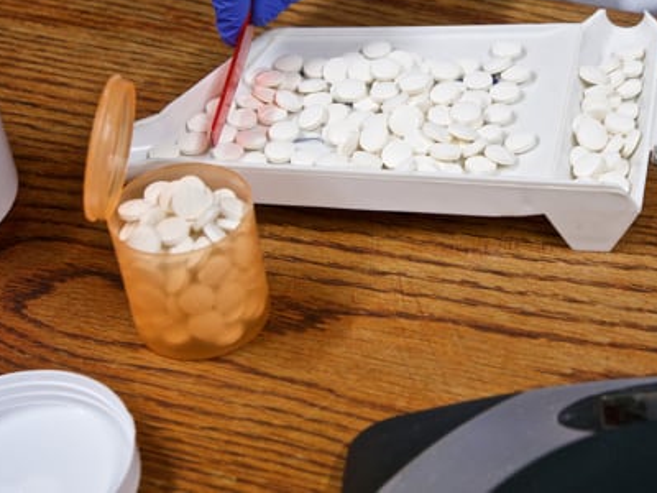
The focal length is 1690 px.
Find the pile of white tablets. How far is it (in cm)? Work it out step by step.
Position in the image: (376, 110)
Edges: (186, 124), (521, 97)
Size in the image = √((521 - 186)² + (124 - 97)²) = 336 px
Actual size ≈ 12.6 cm
Distance from the camera = focal length × actual size / size in the image = 1690 × 12.6 / 336 = 63.4 cm
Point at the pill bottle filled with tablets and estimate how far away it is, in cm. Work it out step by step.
Position in the image: (176, 240)
Edges: (101, 99), (232, 349)
Size in the image = √((232 - 101)² + (349 - 99)²) = 282 px
Actual size ≈ 9.2 cm
Distance from the camera = focal length × actual size / size in the image = 1690 × 9.2 / 282 = 55.1 cm
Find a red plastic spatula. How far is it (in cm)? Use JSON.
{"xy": [245, 35], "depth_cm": 64.7}
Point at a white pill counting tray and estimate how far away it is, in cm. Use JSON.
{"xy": [536, 114], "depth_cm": 63.3}
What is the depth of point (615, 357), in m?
0.561
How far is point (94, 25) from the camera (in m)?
0.713
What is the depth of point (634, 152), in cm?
60.6
